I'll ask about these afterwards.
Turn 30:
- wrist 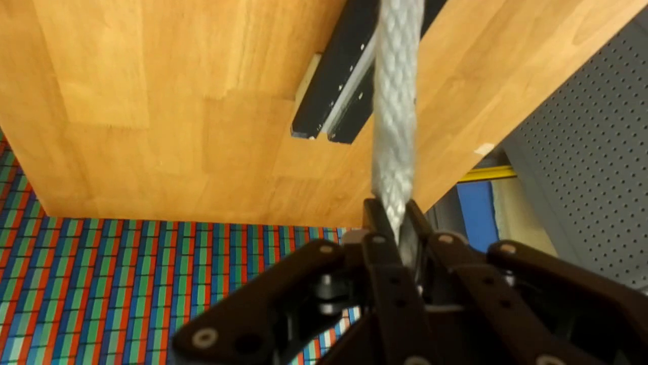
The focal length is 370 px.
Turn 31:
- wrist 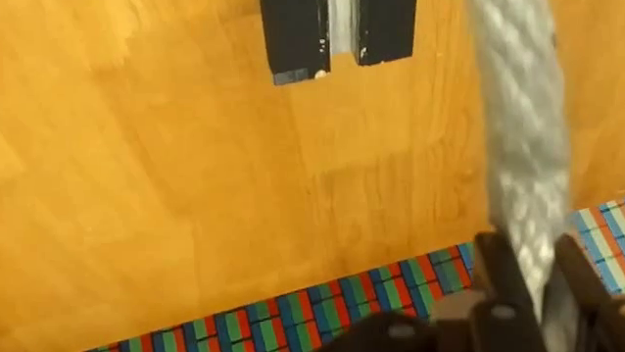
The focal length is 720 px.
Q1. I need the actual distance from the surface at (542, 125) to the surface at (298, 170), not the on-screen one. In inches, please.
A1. about 13.6 inches

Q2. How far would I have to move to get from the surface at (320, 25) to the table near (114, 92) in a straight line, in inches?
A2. about 5.4 inches

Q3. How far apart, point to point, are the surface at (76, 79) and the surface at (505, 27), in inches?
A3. about 11.7 inches

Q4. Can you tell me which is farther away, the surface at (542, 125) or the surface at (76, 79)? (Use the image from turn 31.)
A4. the surface at (76, 79)

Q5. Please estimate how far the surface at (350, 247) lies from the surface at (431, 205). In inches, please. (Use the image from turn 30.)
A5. about 21.9 inches

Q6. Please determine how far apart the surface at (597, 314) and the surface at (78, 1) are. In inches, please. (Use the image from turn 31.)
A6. about 11.6 inches

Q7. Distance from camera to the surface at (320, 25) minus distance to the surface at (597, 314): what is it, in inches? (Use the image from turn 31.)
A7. about 7.5 inches

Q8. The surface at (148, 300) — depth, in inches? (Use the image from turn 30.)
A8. about 30.8 inches

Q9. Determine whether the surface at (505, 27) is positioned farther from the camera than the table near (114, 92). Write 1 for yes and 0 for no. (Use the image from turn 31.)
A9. 0

